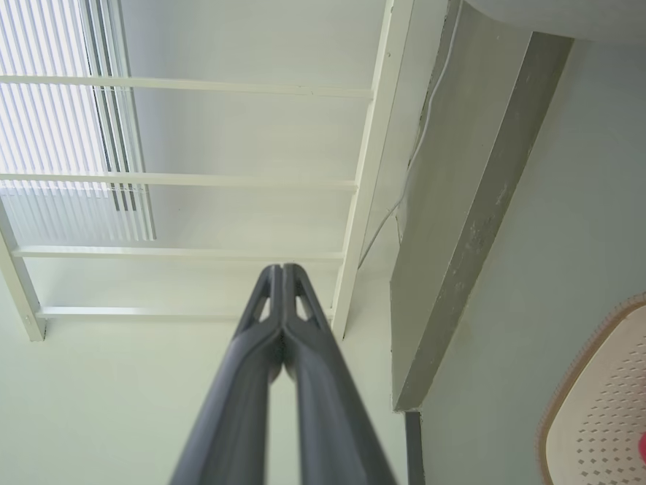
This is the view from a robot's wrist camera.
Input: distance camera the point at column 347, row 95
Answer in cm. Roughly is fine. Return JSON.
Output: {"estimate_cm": 70}
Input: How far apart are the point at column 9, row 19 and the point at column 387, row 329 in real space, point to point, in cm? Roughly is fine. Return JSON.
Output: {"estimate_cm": 114}
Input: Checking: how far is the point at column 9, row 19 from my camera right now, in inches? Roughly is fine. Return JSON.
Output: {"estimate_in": 23}
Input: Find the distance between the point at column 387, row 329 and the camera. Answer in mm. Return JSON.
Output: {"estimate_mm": 1075}
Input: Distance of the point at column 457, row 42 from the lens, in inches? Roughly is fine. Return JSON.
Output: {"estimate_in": 30}
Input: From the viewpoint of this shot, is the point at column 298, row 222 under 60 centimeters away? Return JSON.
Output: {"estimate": false}
